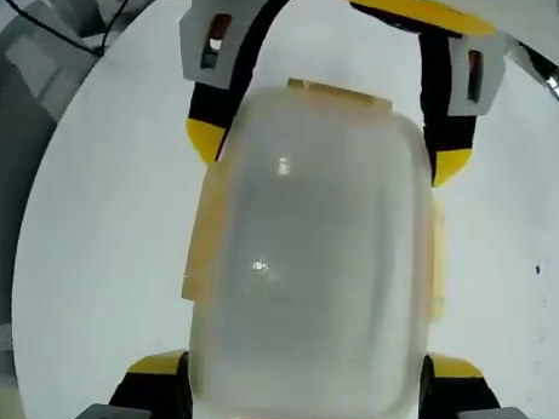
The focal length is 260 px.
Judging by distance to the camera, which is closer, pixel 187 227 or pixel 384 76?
pixel 187 227

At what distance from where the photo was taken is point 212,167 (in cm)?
13.2

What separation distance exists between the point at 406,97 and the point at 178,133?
233 mm

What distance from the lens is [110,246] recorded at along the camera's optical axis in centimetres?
17.4

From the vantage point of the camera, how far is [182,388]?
71mm

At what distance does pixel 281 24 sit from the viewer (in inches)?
10.65

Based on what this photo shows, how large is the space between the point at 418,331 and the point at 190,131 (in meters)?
0.151

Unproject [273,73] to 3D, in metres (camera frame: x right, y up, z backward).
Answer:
(-0.008, 0.139, -0.235)

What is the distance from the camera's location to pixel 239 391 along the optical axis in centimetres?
8.9

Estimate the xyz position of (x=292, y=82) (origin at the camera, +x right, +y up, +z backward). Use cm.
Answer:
(0.7, 7.7, -14.2)

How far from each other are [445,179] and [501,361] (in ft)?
0.698

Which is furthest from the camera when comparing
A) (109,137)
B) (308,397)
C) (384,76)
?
(384,76)

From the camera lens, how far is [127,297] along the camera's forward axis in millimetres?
163

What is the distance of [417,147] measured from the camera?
0.434 ft

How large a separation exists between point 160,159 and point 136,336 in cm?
14.3

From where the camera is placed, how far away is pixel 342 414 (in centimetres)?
8.4

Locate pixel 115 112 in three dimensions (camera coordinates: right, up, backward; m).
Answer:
(-0.173, 0.109, -0.218)

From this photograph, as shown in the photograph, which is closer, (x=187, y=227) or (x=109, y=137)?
(x=187, y=227)

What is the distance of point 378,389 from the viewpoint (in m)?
0.090

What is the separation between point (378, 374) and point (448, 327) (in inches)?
4.72

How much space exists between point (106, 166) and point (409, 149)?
0.243m

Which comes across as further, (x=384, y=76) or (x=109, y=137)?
(x=384, y=76)

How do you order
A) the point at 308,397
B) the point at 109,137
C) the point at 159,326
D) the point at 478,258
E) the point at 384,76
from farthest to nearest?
the point at 384,76
the point at 109,137
the point at 478,258
the point at 159,326
the point at 308,397
